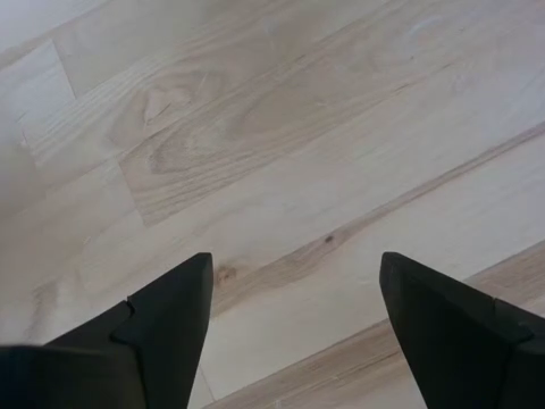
**Question:** Depth reading at pixel (149, 215)? Measure in cm. Use a full sentence.
**Answer:** The distance from the camera to pixel (149, 215) comes out to 20.0cm.

**Question:** Estimate the distance from the camera to pixel (439, 247). Measure in cm. Tell me briefly.
**Answer:** Pixel (439, 247) appears at a camera distance of 17.4cm.

**Question:** Any idea how far pixel (149, 105) is from pixel (149, 215)? Measure in cm. Tell me briefly.
**Answer:** Measured point to point, pixel (149, 105) and pixel (149, 215) are 6.4cm apart.

**Question:** Depth reading at pixel (110, 119)? Measure in cm. Tell me briefly.
**Answer:** The depth of pixel (110, 119) is 21.4cm.

